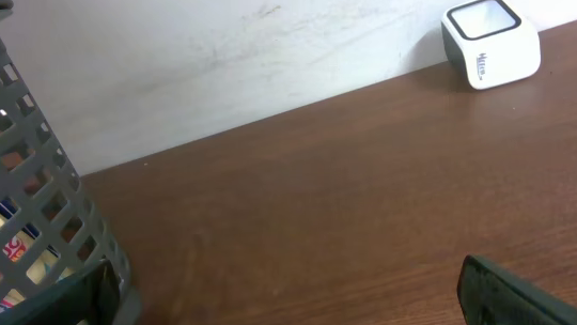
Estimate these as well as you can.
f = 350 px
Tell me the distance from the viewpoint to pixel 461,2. 53.2 centimeters
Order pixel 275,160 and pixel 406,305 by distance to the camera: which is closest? pixel 406,305
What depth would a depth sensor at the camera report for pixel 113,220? 50.6 centimeters
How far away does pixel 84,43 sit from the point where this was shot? 58.3 centimeters
